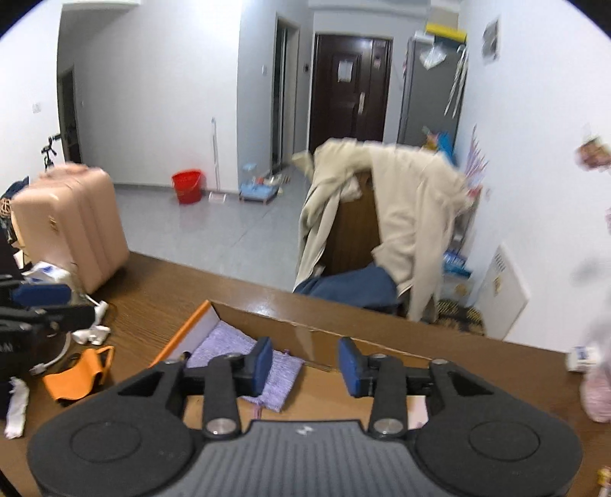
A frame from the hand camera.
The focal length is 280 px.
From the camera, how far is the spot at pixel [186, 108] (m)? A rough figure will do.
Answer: 2.25 m from the camera.
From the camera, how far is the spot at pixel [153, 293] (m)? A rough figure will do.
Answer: 0.50 m from the camera.
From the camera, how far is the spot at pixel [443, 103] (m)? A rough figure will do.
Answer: 2.03 m from the camera.
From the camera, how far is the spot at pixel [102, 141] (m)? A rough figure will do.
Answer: 2.68 m from the camera.
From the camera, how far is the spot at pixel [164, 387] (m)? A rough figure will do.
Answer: 0.07 m from the camera.
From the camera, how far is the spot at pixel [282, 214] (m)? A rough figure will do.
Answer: 2.52 m from the camera.
